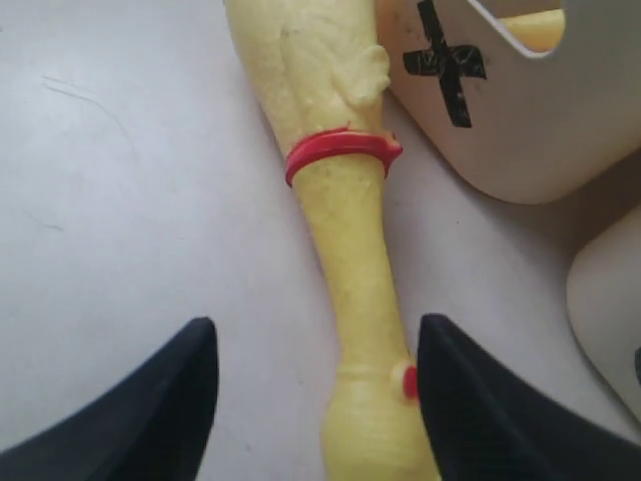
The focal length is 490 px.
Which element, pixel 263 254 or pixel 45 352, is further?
pixel 263 254

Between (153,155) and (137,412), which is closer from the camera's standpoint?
(137,412)

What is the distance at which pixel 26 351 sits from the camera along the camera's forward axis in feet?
0.69

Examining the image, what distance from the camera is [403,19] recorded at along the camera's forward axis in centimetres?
25.5

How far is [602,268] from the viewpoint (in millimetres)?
231

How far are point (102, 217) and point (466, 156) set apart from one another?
0.621ft

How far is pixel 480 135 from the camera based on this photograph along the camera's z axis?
0.25 m

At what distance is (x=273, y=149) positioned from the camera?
27.4cm

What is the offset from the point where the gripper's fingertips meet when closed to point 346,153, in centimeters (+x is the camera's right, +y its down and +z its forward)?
(1.1, -5.8, 7.5)

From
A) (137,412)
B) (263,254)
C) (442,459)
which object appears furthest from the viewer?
(263,254)

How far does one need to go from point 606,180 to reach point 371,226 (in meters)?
0.19

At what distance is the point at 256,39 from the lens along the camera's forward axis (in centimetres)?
22.2

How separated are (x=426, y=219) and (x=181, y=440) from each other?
0.20m

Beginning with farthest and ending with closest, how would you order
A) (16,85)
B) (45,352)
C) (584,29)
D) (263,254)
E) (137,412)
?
(16,85) > (263,254) > (45,352) > (584,29) > (137,412)

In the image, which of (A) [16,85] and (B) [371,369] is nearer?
(B) [371,369]

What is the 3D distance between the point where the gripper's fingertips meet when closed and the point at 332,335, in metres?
0.12

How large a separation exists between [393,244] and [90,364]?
152 mm

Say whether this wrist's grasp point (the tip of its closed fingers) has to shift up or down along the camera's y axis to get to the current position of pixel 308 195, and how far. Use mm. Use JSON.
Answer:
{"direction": "up", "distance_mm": 42}

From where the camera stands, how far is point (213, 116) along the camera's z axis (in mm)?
278

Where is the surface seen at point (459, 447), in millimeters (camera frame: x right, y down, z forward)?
(26, 42, 92)

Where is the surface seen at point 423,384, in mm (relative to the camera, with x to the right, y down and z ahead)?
(24, 38, 114)

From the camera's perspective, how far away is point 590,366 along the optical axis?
0.25 m

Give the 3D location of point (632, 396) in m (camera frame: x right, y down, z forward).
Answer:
(0.147, 0.083, 0.233)

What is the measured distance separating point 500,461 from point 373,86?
15.4 cm

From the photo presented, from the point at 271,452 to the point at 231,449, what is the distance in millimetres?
17

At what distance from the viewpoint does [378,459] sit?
0.17 metres

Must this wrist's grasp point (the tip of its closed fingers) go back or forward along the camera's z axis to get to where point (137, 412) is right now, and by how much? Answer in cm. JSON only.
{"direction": "back", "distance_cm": 4.3}
